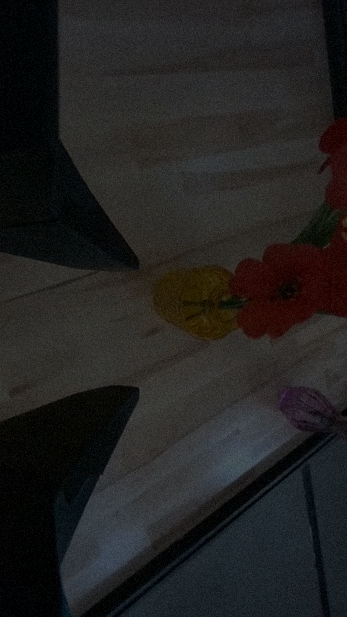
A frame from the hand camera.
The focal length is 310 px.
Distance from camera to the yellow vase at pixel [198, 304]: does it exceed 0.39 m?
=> no
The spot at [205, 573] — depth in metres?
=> 1.633 m
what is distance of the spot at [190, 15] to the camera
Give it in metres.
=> 0.328 m
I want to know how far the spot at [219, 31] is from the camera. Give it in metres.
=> 0.347 m
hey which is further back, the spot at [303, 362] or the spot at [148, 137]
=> the spot at [303, 362]
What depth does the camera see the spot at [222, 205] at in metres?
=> 0.376 m
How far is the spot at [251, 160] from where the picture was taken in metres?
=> 0.389 m
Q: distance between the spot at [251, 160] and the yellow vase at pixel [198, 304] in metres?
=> 0.224 m
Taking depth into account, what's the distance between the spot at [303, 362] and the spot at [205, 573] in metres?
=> 1.764 m
